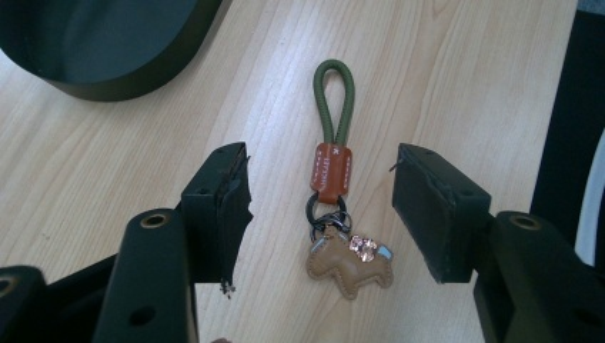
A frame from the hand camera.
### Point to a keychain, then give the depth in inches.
(336, 193), 8.2 inches

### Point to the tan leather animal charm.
(350, 263)

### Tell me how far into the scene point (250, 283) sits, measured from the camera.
~8.2 inches

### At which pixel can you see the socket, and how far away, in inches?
I can't find the socket in this picture.

